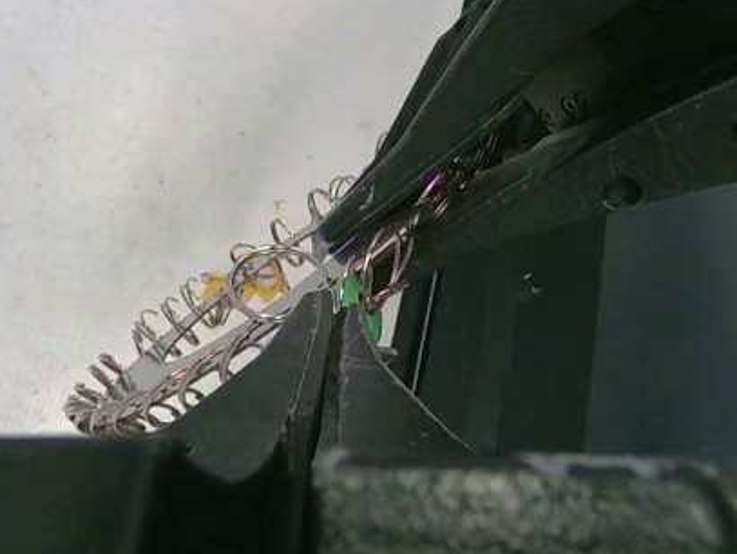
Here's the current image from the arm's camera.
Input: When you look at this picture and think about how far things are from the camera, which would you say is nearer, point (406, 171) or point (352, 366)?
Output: point (352, 366)
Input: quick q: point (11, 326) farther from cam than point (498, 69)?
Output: yes
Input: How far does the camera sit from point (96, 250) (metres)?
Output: 0.479
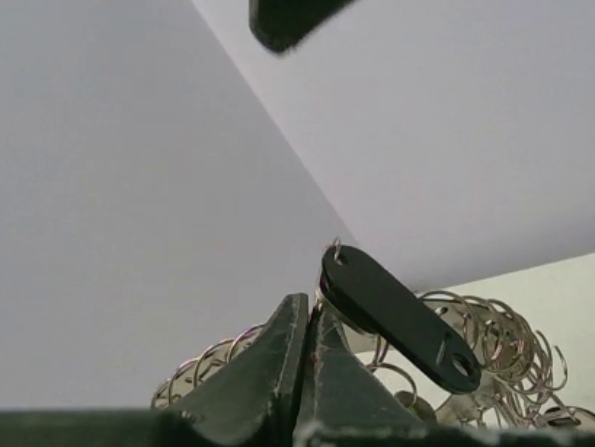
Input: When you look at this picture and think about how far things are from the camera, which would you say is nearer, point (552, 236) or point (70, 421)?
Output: point (70, 421)
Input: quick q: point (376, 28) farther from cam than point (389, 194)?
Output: no
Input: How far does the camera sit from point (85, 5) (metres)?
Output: 0.823
